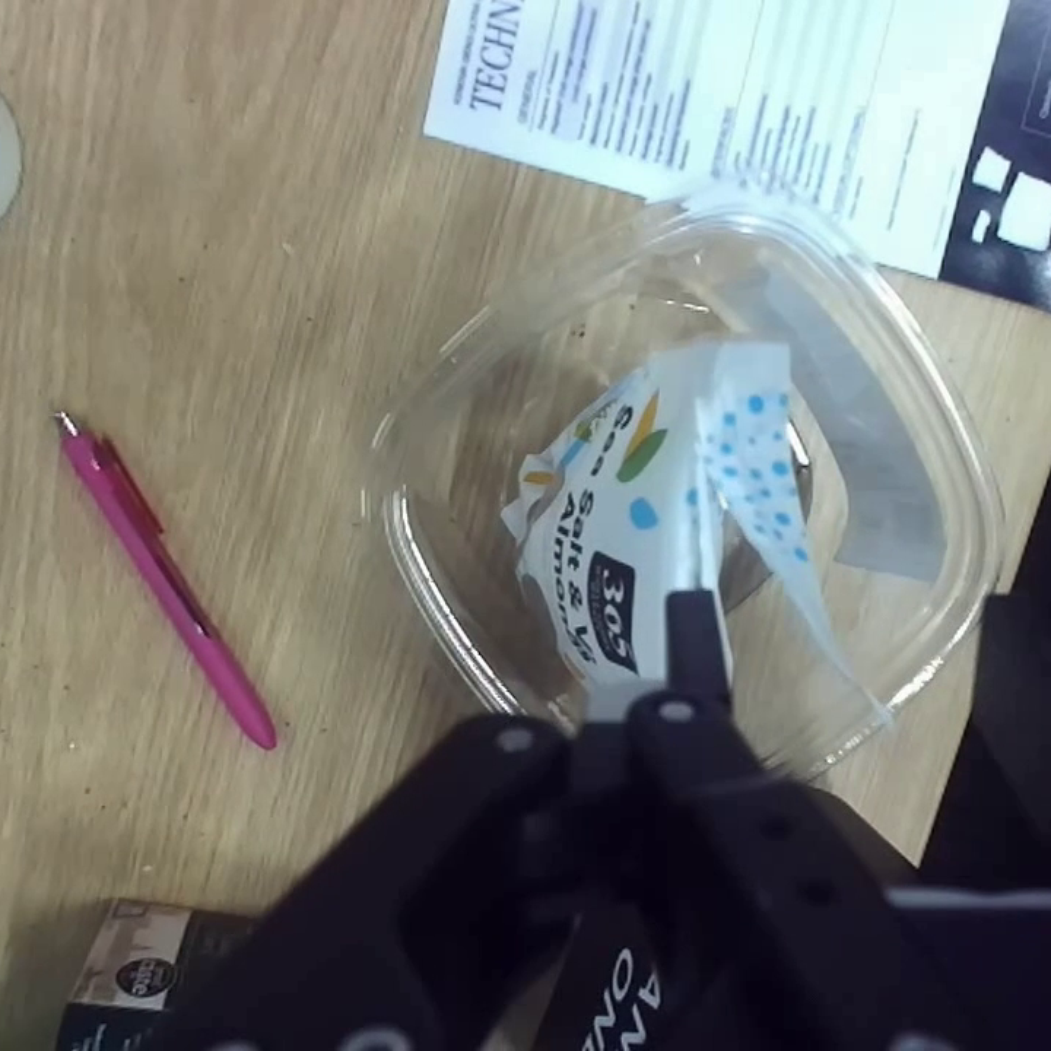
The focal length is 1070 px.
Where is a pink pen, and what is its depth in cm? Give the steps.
Position in the image: (92, 457)
Endpoints: (64, 411), (272, 748)
Apparent size = √((272 - 64)² + (748 - 411)²) = 396 px
Real size ≈ 13.8 cm
Distance = focal length × real size / apparent size = 1070 × 13.8 / 396 = 37.3 cm
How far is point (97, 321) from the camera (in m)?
0.364
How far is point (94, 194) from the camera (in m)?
0.356
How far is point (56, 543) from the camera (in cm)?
37.4
